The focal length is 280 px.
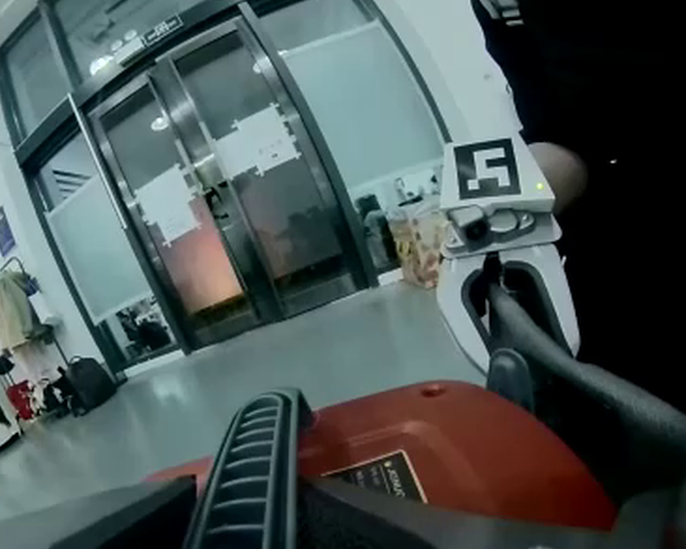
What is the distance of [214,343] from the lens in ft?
7.084

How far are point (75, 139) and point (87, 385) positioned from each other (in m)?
2.309

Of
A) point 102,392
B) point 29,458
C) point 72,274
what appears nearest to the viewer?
point 29,458

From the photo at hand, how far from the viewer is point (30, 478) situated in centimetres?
59.2

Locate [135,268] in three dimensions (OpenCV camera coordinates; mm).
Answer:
(-1754, -129, 2041)

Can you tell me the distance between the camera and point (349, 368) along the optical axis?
1.114 meters

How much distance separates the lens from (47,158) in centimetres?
180.2

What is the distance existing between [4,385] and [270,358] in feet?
10.027

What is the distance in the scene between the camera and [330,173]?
2116 millimetres

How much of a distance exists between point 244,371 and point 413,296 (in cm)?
106.8

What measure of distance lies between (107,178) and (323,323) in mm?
2130

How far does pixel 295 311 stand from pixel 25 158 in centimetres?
307.9

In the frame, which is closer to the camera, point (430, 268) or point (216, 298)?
point (430, 268)

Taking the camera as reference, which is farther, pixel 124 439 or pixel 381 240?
pixel 381 240

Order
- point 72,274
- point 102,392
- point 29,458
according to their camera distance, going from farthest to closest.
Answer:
point 72,274
point 102,392
point 29,458

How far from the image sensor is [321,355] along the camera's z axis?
4.362 ft

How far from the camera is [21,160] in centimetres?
162.7

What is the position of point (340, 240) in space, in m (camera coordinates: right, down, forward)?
(-0.018, -0.252, 2.207)

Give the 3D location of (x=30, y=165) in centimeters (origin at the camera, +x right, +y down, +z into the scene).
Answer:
(-290.0, -135.8, 172.7)

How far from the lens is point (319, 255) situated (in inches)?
86.69

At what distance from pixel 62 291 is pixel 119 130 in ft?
5.202

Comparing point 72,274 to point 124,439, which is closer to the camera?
point 124,439

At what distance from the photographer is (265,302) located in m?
2.194
